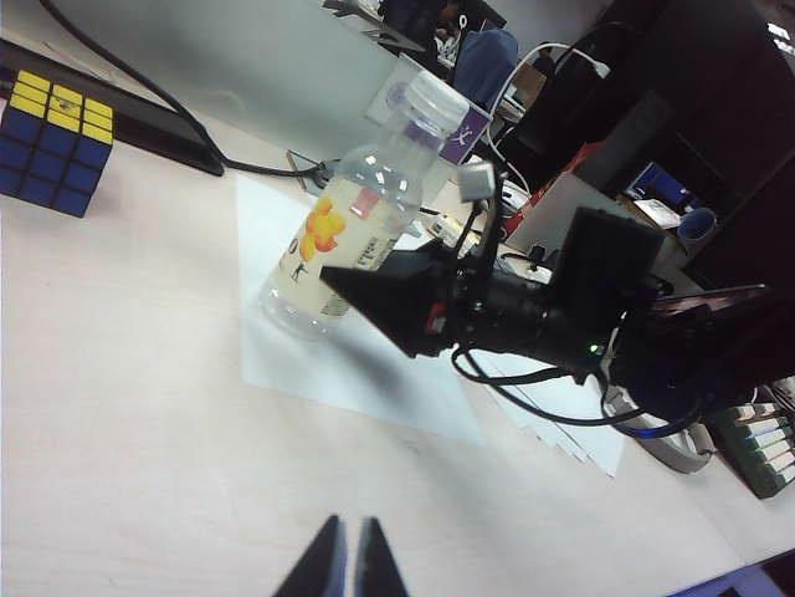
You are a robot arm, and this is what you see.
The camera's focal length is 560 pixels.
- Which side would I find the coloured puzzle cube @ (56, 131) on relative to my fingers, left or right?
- left
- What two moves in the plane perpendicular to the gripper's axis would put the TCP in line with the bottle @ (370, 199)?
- 18 mm left and 41 mm down
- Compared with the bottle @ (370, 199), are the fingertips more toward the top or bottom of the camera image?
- bottom
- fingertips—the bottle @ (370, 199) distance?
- 291 mm
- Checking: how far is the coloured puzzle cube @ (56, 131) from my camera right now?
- 336 mm
